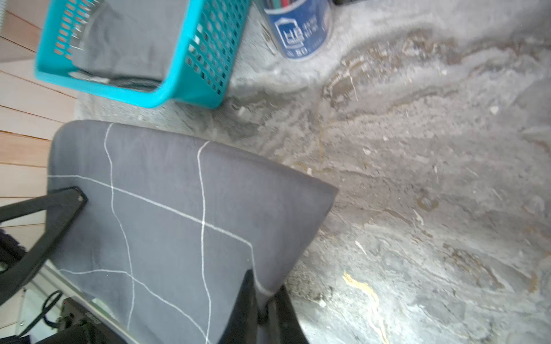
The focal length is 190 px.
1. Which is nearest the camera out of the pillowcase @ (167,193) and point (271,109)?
the pillowcase @ (167,193)
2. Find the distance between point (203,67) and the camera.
21.4 centimeters
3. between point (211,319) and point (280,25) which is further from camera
point (280,25)
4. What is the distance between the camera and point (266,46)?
26.2 centimeters
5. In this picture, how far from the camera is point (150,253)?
14.5 centimeters
